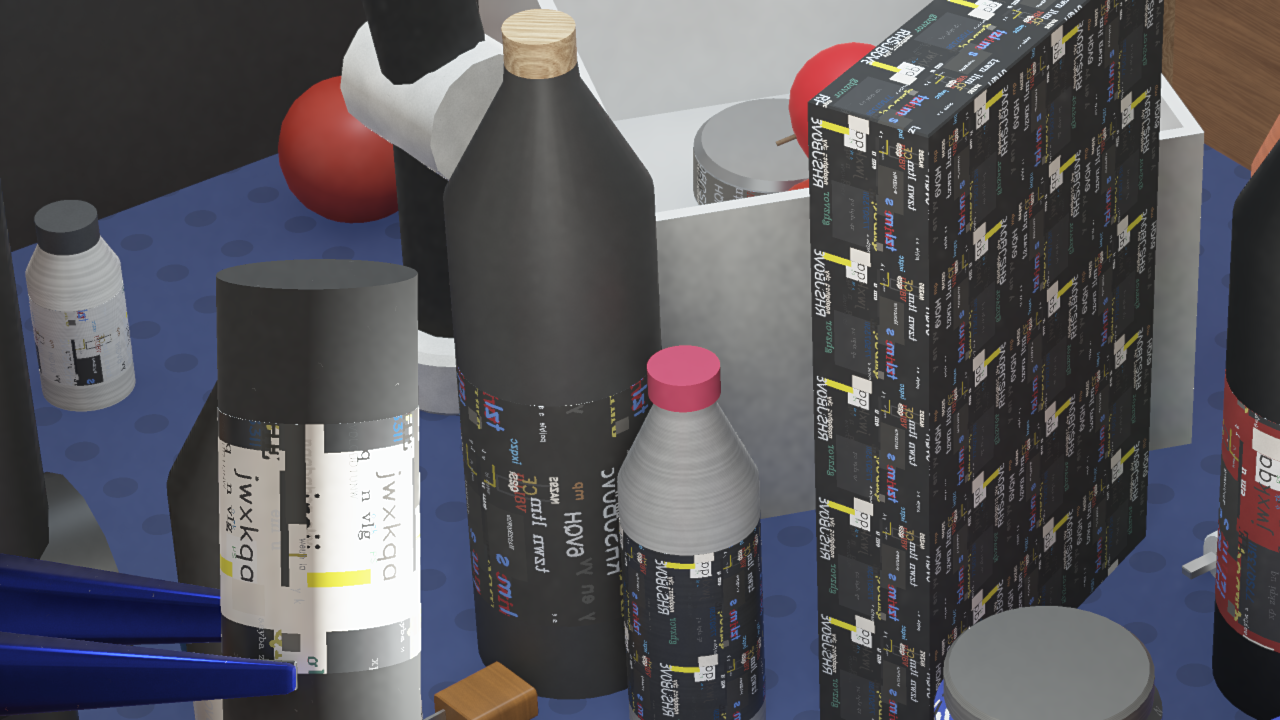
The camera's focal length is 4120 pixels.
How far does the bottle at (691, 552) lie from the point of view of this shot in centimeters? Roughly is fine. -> 170 cm
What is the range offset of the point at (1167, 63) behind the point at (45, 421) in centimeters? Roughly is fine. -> 145 cm
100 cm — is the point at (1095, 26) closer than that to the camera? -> no
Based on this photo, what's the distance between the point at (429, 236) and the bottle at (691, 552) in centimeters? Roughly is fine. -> 31 cm
